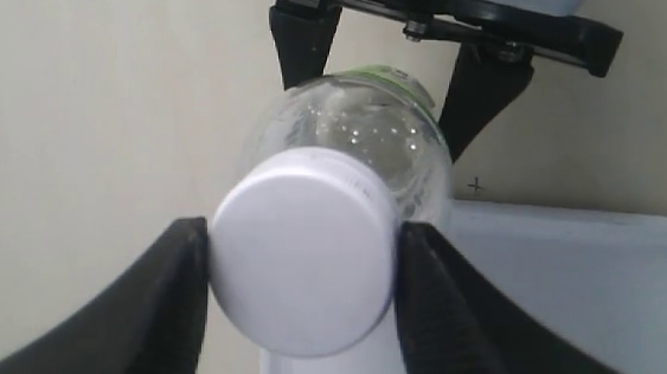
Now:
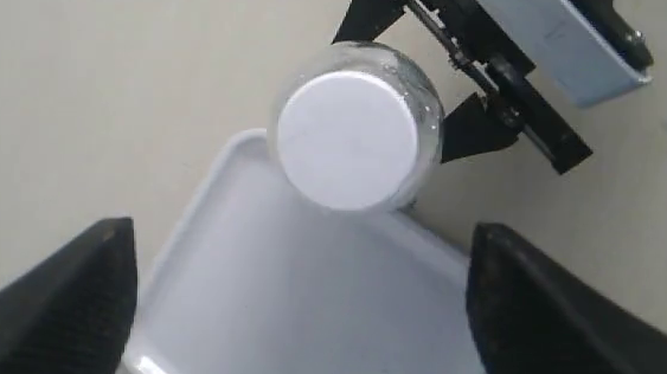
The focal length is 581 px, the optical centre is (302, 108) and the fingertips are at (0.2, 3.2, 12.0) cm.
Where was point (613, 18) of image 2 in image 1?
out of view
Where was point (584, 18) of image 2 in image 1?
out of view
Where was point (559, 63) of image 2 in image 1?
out of view
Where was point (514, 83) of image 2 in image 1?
[493, 15]
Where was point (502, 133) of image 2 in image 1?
[512, 74]
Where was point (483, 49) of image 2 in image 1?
[432, 3]
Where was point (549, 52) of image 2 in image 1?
out of view
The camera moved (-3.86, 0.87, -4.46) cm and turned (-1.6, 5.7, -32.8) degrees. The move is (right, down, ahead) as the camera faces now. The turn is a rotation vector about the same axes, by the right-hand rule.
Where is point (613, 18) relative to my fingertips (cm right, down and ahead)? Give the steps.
In image 1: out of view, so can't triangulate
Depth ≈ 19.5 cm
Right of the camera = (x - centre x) * depth / focal length = (613 - 302) * 19.5 / 581 = 10.4 cm
Down from the camera = (y - centre y) * depth / focal length = (18 - 108) * 19.5 / 581 = -3.0 cm
From the fingertips = (right, down, depth) - fingertips = (10.4, -3.0, 19.5) - (0.2, 3.2, 12.0) = (10.2, -6.2, 7.5) cm
Between the fingers? no
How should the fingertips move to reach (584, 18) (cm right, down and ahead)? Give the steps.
In image 1: out of view, so can't triangulate
Depth ≈ 19.4 cm
Right of the camera = (x - centre x) * depth / focal length = (584 - 302) * 19.4 / 581 = 9.4 cm
Down from the camera = (y - centre y) * depth / focal length = (18 - 108) * 19.4 / 581 = -3.0 cm
From the fingertips = (right, down, depth) - fingertips = (9.4, -3.0, 19.4) - (0.2, 3.2, 12.0) = (9.2, -6.2, 7.4) cm
Between the fingers? no
